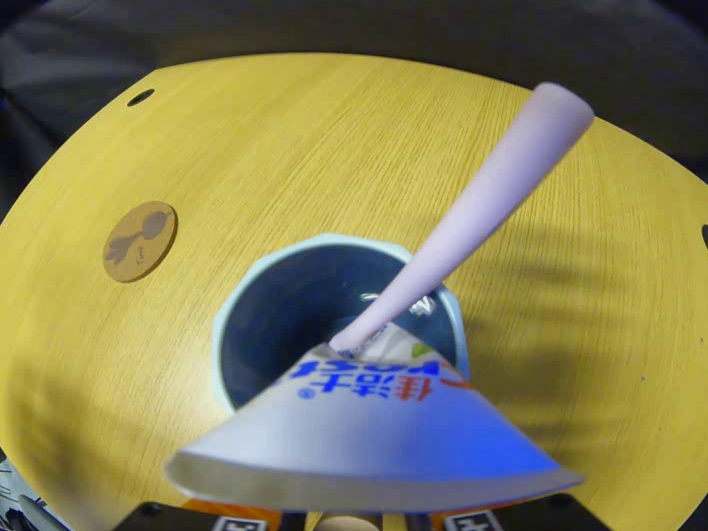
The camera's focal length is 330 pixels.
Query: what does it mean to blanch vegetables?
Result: boil them briefly, then cool them in ice water
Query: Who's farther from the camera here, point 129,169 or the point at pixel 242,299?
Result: point 129,169
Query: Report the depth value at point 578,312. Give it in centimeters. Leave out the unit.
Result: 16.9
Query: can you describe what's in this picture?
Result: a wide-angle view looks down on a yellowish wood-grain table with a dark blue container that has a pale blue rim. a white piece with blue and red printed writing is held over it, and a long pale pink stick or handle leans out of the container. there's also a round brown coaster off to the left.
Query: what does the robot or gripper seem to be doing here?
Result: putting packaging into a container, or taking it out
